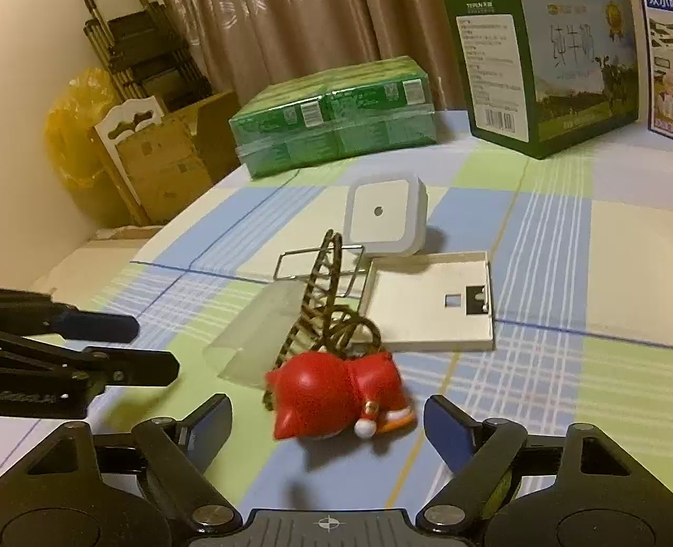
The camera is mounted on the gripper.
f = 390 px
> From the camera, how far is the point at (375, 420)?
It's about 7.1 in away.
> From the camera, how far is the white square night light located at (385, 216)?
It's about 11.5 in away.
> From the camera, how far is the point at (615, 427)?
It's about 6.0 in away.
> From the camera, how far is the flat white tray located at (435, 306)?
It's about 10.1 in away.
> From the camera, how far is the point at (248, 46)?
It's about 60.3 in away.
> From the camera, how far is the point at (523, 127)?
It's about 15.4 in away.
